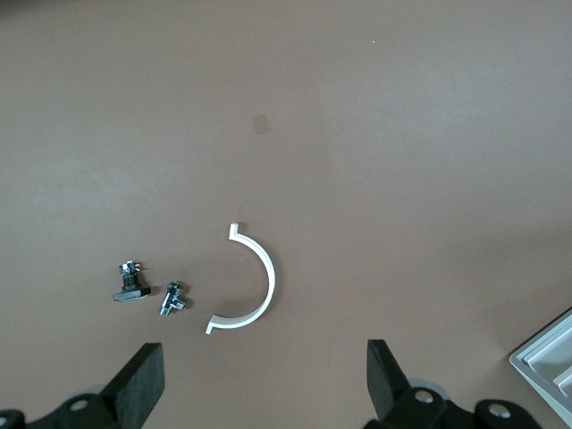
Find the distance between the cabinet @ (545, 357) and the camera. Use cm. The estimated depth of the cabinet @ (545, 357) from the camera is 54.1 centimetres.
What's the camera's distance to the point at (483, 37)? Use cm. From where the picture was taken, the point at (483, 37) is about 52.2 centimetres away.
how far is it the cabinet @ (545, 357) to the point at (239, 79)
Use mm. From the cabinet @ (545, 357) to the point at (239, 79) it is 653 millimetres.
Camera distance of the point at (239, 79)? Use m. From the lens, the point at (239, 79) is about 0.552 metres away.
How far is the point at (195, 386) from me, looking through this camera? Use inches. Seen from the camera, the point at (195, 386) lies at a depth of 24.3 inches.
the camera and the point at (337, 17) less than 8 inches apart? nope
